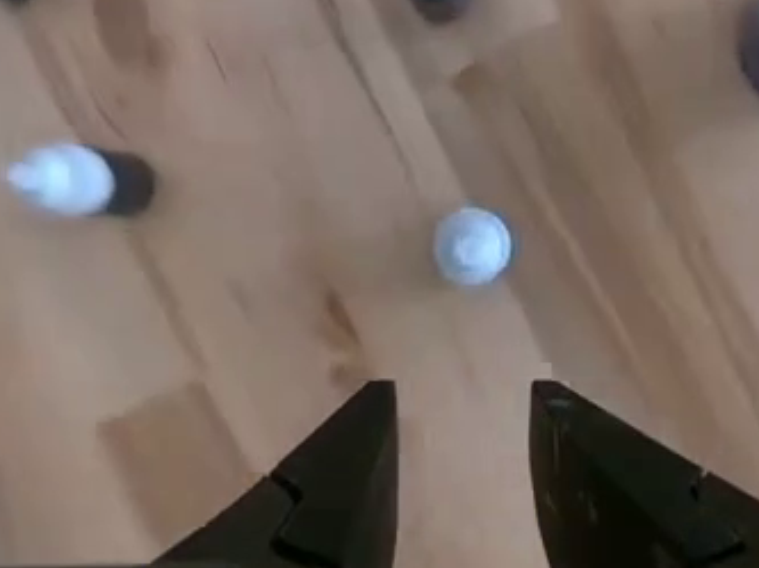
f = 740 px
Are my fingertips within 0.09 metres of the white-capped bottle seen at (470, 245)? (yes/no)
yes
